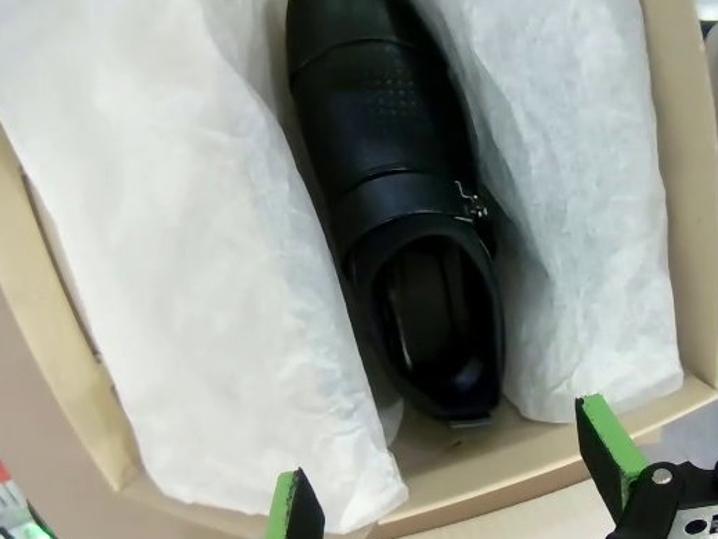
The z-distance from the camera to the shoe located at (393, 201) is 23 cm.
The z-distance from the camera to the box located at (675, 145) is 22 cm.
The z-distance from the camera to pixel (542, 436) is 26 cm.
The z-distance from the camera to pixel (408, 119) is 23 cm.
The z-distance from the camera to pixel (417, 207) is 23 cm.
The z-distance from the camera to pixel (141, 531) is 41 cm.
